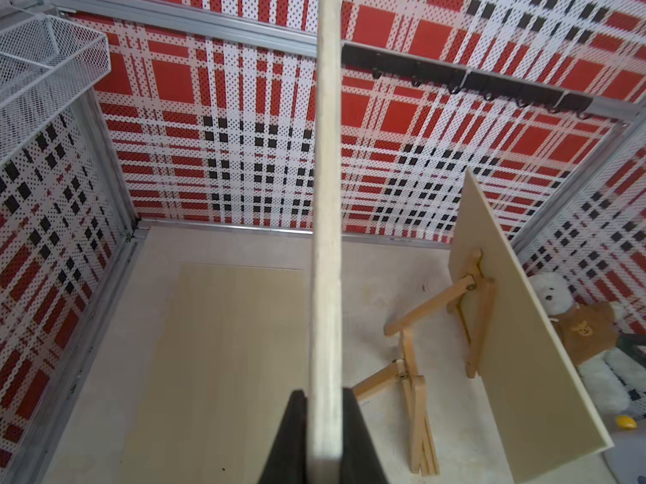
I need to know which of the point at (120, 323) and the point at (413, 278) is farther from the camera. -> point at (413, 278)
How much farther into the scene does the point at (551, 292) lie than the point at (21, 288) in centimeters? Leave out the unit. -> 29.6
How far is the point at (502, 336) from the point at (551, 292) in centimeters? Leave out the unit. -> 38.8
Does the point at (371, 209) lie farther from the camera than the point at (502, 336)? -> Yes
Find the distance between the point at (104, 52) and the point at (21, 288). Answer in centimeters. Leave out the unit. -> 37.2
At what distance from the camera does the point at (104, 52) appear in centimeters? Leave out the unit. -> 44.3
